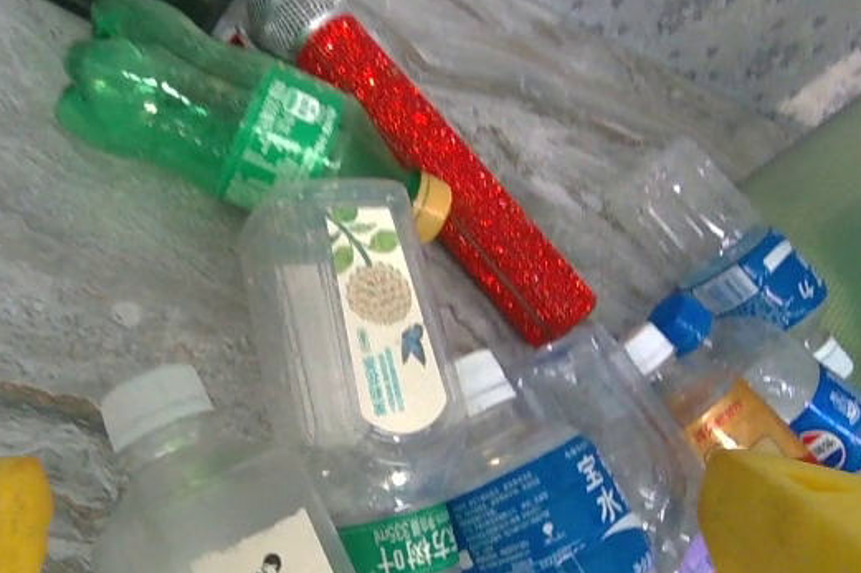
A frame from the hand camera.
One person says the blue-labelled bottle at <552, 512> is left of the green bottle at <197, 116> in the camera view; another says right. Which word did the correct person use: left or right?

right

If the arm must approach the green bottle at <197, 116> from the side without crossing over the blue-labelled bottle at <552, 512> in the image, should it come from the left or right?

left

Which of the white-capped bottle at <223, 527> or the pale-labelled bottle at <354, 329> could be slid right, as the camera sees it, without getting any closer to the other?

the pale-labelled bottle

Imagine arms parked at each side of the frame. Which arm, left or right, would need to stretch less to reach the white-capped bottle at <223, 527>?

left

